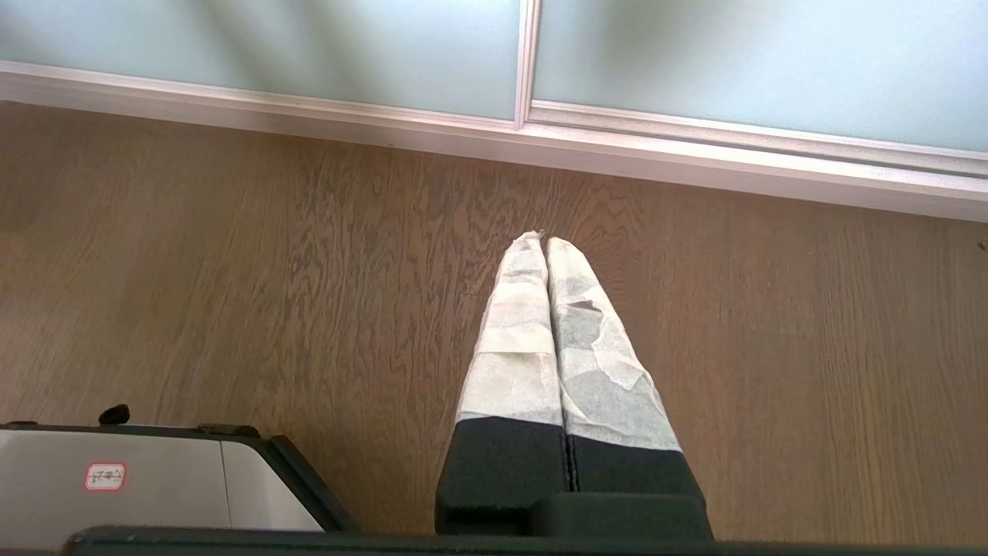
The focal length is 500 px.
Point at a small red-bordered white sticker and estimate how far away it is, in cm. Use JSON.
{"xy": [104, 473], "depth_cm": 42.3}
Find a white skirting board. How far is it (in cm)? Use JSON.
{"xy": [553, 145], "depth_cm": 74.0}
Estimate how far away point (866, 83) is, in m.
0.55
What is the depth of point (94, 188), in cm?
77.9
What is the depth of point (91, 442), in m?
0.43
